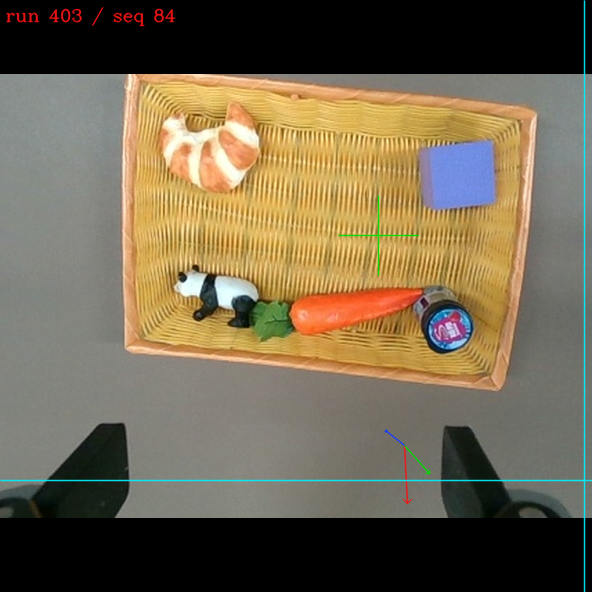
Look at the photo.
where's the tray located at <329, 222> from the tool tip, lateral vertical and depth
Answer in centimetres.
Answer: The fingertips will meet the tray located at <329, 222> after a gripper-frame move of 2.2cm right, 6.1cm up and 42.8cm forward.
